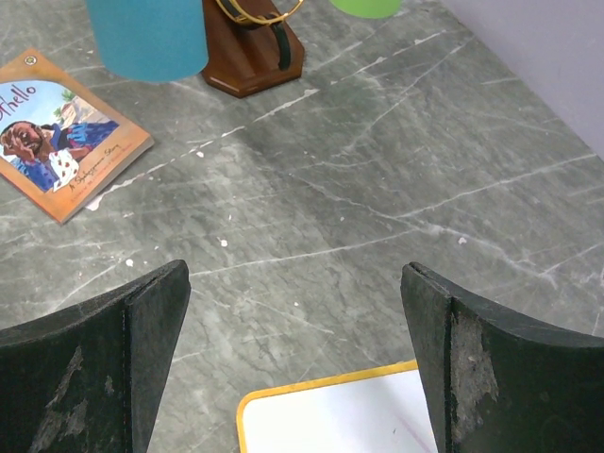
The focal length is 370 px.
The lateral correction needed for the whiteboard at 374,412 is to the right.
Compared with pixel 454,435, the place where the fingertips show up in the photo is higher.
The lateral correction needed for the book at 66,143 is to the left.
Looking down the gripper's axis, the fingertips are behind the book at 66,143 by 0.240 m.
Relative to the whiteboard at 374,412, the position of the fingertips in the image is higher.
